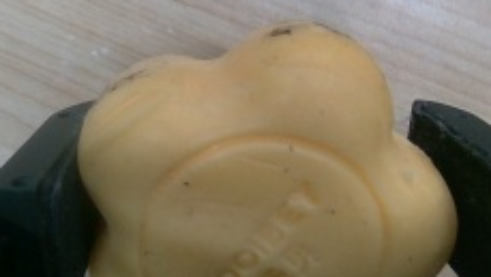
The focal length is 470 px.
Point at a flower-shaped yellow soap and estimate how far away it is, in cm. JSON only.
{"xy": [275, 207], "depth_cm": 6.4}
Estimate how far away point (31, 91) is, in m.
0.12
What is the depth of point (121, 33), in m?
0.12
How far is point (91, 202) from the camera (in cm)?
8.0
